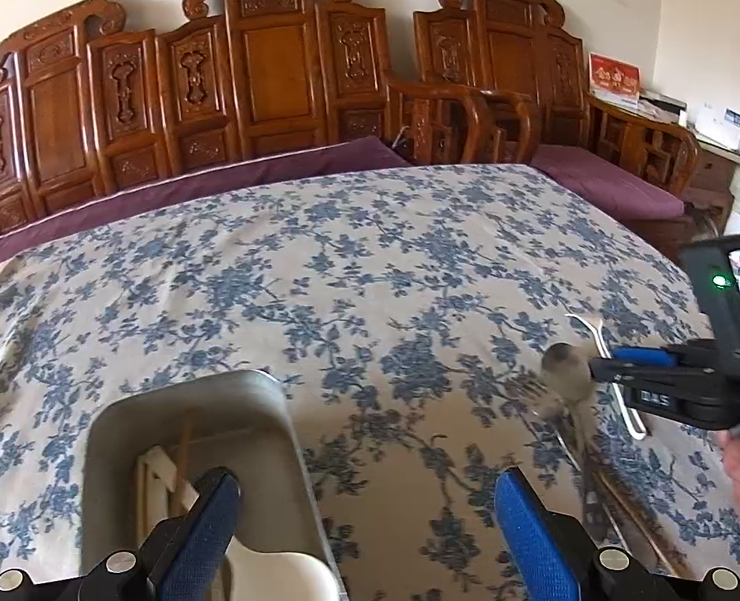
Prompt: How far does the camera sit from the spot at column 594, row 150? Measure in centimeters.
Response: approximately 140.8 cm

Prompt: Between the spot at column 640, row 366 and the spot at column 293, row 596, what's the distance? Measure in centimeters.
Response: approximately 24.6 cm

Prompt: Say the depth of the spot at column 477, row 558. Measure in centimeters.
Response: approximately 19.2 cm

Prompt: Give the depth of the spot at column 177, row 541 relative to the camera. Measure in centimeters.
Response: approximately 7.3 cm

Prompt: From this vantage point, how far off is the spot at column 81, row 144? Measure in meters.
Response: approximately 1.019 m

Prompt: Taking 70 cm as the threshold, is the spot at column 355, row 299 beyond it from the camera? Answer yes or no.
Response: no

